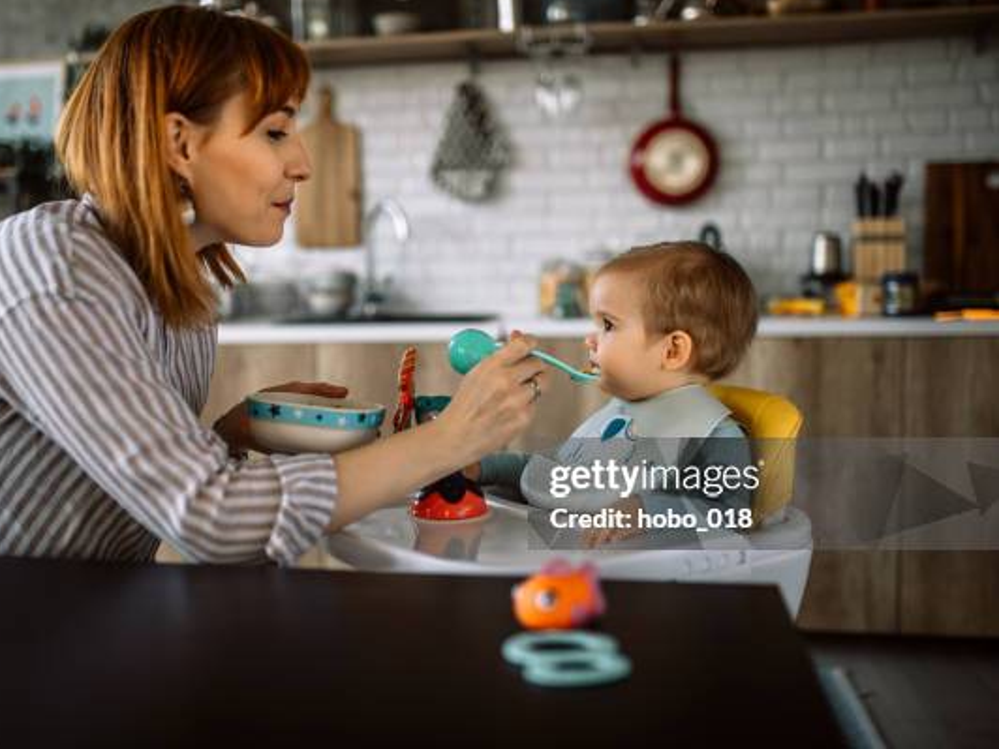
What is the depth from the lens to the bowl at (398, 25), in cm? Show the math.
Opposite edges: (371, 25), (419, 20)
Actual span across the view: about 17.8 cm
Apparent span = sqrt((419 - 371)^2 + (25 - 20)^2) = 48 px
Focal length: about 1130 px
Distance = focal length * actual span / apparent span = 1130 * 17.8 / 48 = 419.0 cm
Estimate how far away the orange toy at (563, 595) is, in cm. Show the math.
Opposite edges: (511, 596), (604, 596)
Actual span across the view: about 7.9 cm
Apparent span = 604 - 511 = 93 px
Distance = focal length * actual span / apparent span = 1130 * 7.9 / 93 = 96.0 cm
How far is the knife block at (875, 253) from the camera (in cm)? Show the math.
Opposite edges: (875, 217), (875, 282)
Actual span across the view: about 23.2 cm
Apparent span = 282 - 217 = 65 px
Distance = focal length * actual span / apparent span = 1130 * 23.2 / 65 = 403.3 cm
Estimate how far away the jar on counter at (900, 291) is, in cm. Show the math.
Opposite edges: (900, 271), (900, 316)
Actual span across the view: about 14.7 cm
Apparent span = 316 - 271 = 45 px
Distance = focal length * actual span / apparent span = 1130 * 14.7 / 45 = 369.1 cm
